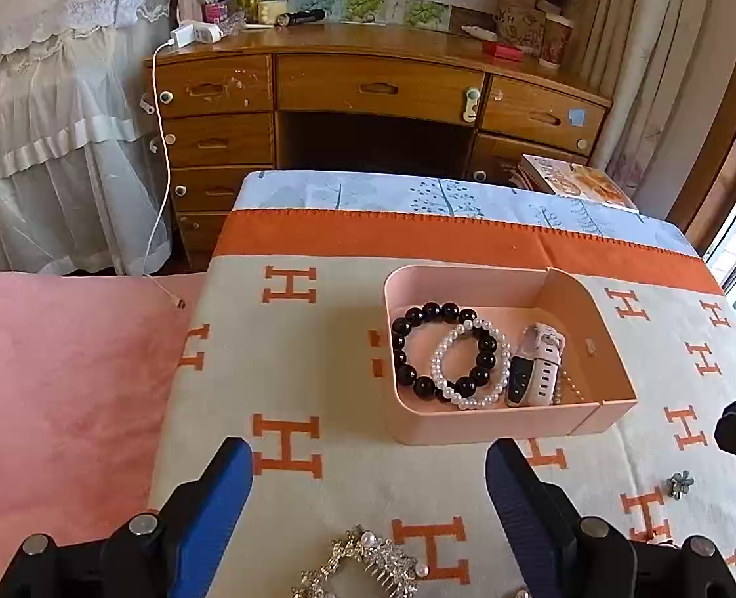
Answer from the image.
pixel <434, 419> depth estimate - 23 centimetres
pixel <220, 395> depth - 27 centimetres
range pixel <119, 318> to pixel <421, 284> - 40 centimetres
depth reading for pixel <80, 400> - 38 centimetres
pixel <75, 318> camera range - 46 centimetres
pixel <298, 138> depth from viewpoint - 105 centimetres
